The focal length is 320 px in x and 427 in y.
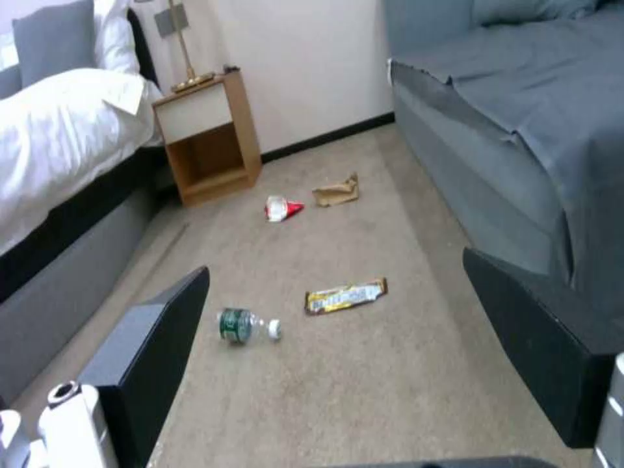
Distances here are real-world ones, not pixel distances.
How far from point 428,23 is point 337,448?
152.7cm

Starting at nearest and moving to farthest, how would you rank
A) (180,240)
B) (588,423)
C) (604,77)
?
1. (588,423)
2. (604,77)
3. (180,240)

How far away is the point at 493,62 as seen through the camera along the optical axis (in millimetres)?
778

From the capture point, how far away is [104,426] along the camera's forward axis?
0.224 feet

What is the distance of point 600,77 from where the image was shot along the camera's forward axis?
487 millimetres

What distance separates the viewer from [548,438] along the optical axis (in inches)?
17.58

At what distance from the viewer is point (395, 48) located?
5.232 feet

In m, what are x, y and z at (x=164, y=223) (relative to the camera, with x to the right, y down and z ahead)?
(-0.742, -0.021, 1.618)

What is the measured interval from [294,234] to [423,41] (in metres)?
1.01

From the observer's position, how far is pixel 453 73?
792mm

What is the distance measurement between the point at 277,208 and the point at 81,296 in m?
0.70

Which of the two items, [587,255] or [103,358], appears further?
[587,255]

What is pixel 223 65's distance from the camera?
1816 millimetres

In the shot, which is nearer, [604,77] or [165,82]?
[604,77]

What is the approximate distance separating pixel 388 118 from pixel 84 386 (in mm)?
1936

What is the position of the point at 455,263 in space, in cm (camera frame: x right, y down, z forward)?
(34.9, 6.2, 78.2)

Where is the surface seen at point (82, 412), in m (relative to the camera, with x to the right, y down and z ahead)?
(-0.046, 0.027, 0.064)

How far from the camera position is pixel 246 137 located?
1.73 metres

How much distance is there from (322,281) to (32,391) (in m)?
0.81

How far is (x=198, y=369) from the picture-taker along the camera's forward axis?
75.0 cm

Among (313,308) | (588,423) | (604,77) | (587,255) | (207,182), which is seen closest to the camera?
(588,423)

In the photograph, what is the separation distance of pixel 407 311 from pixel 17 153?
43.20 inches

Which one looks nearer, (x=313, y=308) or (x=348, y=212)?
(x=313, y=308)
